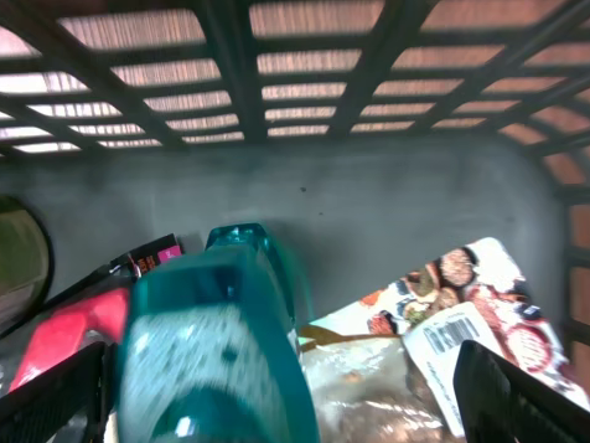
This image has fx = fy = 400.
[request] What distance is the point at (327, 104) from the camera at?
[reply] 14.0cm
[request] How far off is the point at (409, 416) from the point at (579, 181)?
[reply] 12.4cm
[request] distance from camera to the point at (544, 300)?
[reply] 20.1cm
